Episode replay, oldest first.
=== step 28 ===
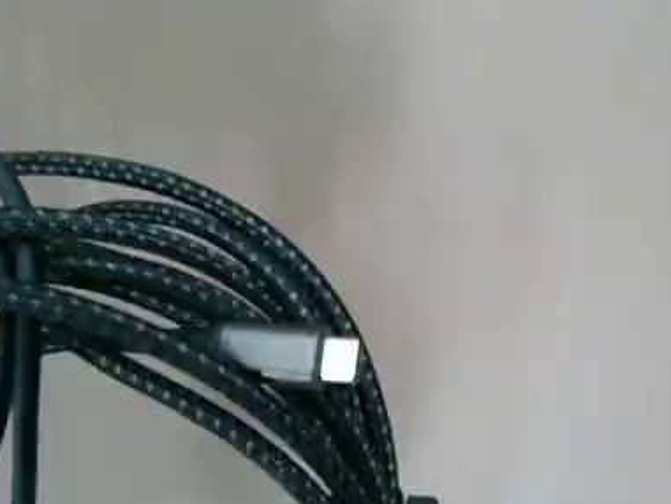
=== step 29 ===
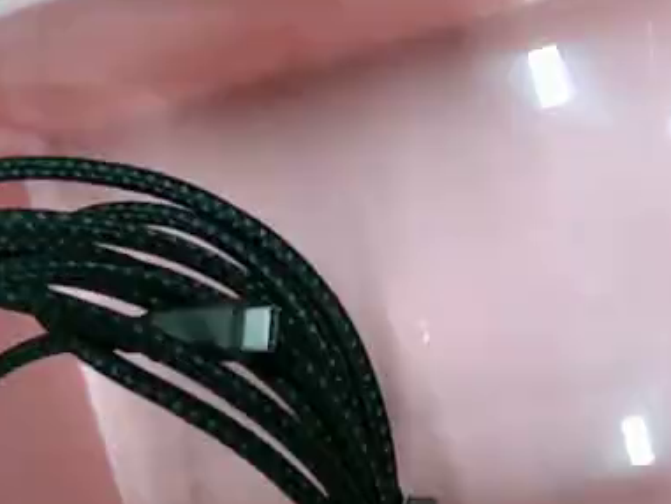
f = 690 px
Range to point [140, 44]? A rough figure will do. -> 9 inches.
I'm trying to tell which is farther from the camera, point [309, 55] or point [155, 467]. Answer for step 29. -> Point [155, 467].
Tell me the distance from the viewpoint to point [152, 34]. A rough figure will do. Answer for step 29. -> 8 inches.
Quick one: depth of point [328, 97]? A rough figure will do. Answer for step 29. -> 10 inches.
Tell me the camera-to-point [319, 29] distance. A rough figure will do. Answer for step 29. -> 9 inches.
